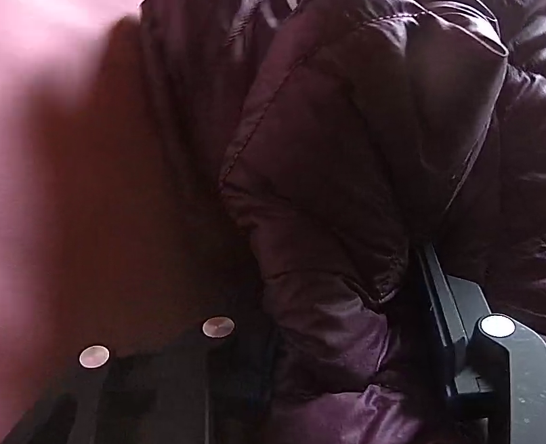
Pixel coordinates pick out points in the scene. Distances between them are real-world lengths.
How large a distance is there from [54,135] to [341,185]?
0.313 ft

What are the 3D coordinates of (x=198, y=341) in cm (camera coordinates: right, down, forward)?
(-1.7, 2.7, 9.0)

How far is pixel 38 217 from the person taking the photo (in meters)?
0.113

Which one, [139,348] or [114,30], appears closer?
[139,348]

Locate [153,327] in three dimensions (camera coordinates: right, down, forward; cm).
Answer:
(-4.0, 3.5, 13.1)

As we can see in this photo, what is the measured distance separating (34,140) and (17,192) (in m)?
0.019

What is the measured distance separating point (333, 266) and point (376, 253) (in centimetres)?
1.2

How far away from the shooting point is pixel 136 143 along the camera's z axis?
14.9 centimetres

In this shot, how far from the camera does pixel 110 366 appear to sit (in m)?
0.083

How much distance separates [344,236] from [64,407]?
7.8 centimetres

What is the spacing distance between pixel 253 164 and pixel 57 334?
7.5 centimetres

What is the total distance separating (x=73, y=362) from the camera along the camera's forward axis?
107 millimetres

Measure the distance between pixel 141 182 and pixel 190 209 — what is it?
0.021m

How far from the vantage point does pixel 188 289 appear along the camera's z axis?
14.6cm

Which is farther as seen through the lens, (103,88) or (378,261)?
(103,88)

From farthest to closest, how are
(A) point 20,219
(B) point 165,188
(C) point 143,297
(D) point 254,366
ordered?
(B) point 165,188 → (C) point 143,297 → (A) point 20,219 → (D) point 254,366

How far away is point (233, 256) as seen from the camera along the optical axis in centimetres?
16.1

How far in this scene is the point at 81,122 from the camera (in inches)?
5.26

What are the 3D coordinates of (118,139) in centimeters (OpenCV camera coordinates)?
(-5.7, -2.7, 14.3)

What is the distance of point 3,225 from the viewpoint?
104 mm

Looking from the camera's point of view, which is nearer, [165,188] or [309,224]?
[309,224]

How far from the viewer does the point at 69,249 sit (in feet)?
0.387

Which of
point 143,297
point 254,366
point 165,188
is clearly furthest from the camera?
point 165,188
